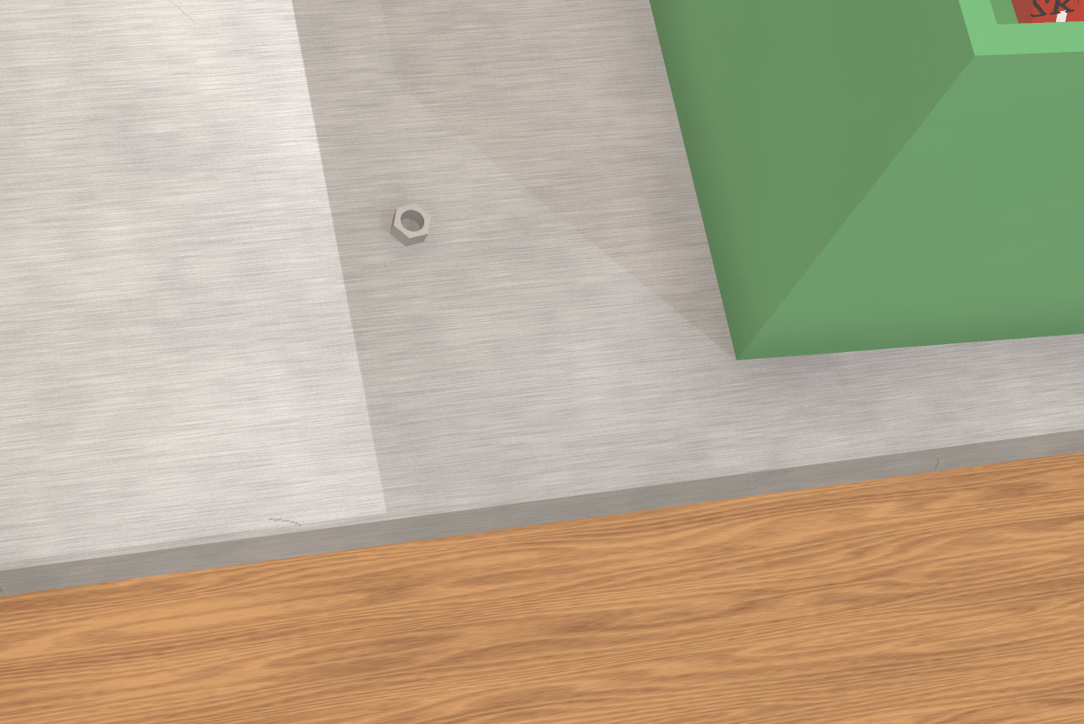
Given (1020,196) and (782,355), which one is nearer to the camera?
(1020,196)

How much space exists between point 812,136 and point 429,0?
18.4 centimetres

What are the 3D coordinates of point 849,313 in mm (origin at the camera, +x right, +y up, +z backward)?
(112, 18, -985)

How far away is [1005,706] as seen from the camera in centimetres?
170.4

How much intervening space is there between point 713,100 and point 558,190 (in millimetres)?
67

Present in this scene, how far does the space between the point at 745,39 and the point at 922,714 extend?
80.1 centimetres

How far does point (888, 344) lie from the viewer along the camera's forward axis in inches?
40.24

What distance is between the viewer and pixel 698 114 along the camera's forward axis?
1.024 meters

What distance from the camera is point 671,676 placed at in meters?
1.652

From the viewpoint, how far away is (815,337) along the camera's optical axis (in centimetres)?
100.1

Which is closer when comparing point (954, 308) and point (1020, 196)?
point (1020, 196)

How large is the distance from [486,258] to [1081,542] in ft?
2.859

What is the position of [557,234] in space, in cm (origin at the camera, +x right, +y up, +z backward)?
(0.6, 4.7, -100.8)

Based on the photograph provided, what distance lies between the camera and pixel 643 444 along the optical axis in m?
0.981

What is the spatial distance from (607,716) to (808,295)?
2.332 ft

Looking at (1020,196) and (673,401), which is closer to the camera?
(1020,196)

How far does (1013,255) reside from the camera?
96.5 centimetres

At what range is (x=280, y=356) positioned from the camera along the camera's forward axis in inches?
37.69

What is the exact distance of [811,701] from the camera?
167.0 cm

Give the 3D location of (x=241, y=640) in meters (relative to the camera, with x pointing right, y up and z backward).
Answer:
(-0.175, -0.163, -1.589)

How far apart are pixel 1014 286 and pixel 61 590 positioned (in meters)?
0.752
